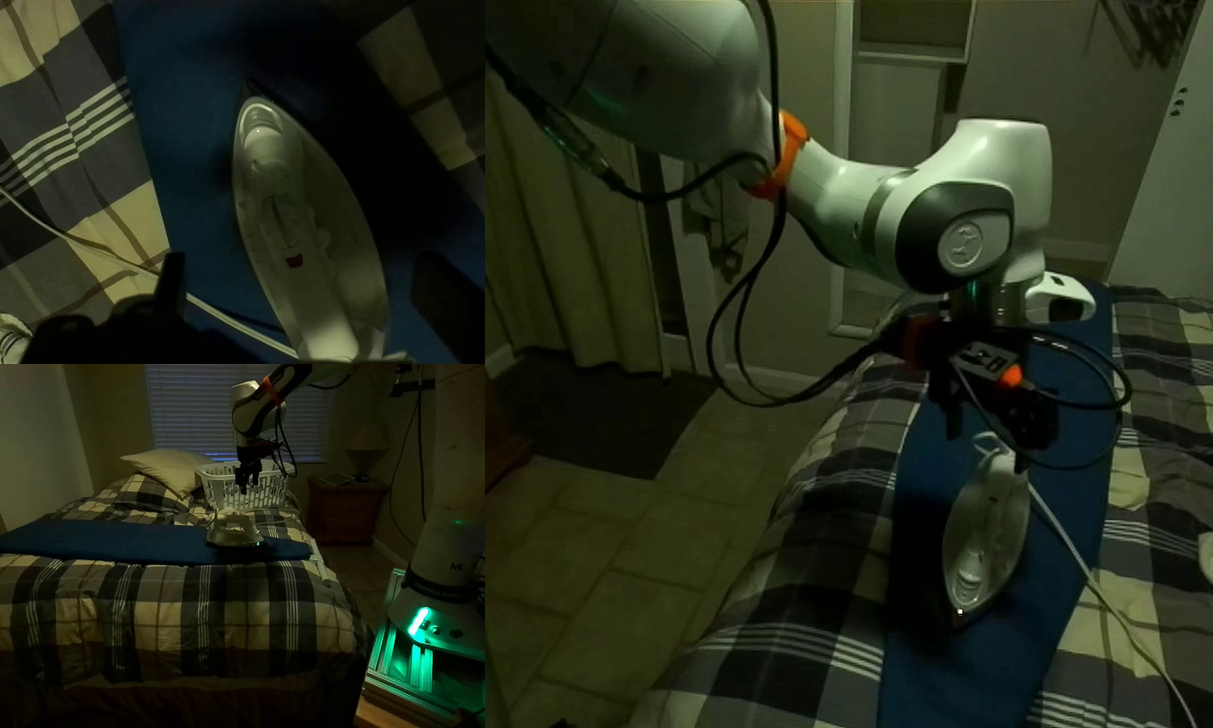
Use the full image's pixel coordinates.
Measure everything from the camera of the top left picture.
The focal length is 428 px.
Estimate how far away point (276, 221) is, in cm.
28.4
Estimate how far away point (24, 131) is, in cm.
44.8
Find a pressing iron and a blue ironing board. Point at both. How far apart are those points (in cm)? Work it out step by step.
Pressing iron: pixel (353, 233), depth ≈ 36.7 cm
Blue ironing board: pixel (195, 152), depth ≈ 41.3 cm
Gap across the image ≈ 15.7 cm
Depth gap = 41.3 - 36.7 = 4.6 cm
Total distance = √(gap across the image² + depth gap²) = √(15.7² + 4.6²) = 16.4 cm
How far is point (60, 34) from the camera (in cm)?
41.4
